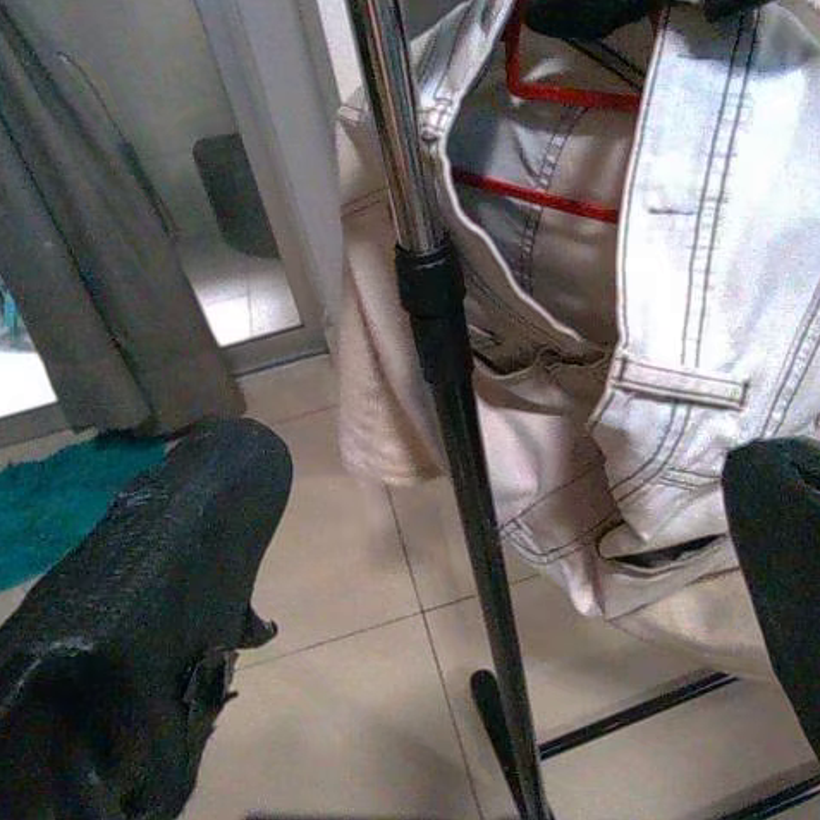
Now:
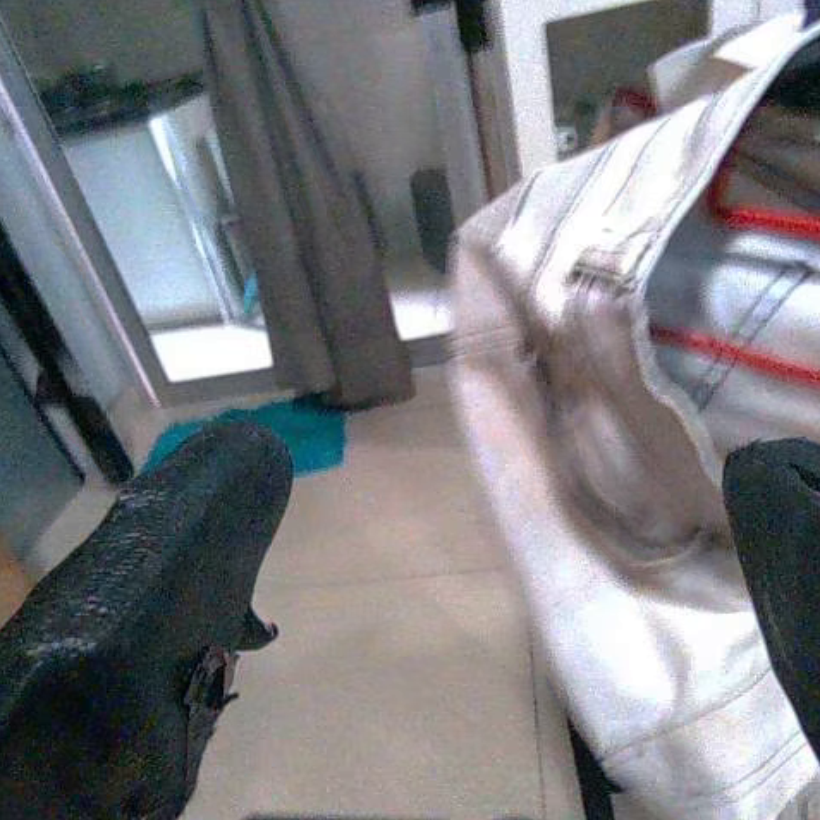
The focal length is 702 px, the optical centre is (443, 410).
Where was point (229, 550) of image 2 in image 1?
on the gripper
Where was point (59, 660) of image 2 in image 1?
on the gripper
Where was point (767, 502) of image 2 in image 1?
on the gripper
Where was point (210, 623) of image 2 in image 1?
on the gripper
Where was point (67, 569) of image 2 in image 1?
on the gripper
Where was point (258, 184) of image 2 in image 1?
out of view
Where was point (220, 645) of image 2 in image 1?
on the gripper
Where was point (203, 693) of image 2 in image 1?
on the gripper
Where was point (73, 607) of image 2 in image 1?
on the gripper
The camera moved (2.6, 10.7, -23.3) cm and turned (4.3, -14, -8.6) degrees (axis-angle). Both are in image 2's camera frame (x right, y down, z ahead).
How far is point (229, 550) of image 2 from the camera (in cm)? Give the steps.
Same point in image 1: it moves with the camera, so can't triangulate
Estimated depth ≈ 7.8 cm
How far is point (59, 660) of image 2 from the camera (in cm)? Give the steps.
Same point in image 1: it moves with the camera, so can't triangulate
Estimated depth ≈ 5.6 cm
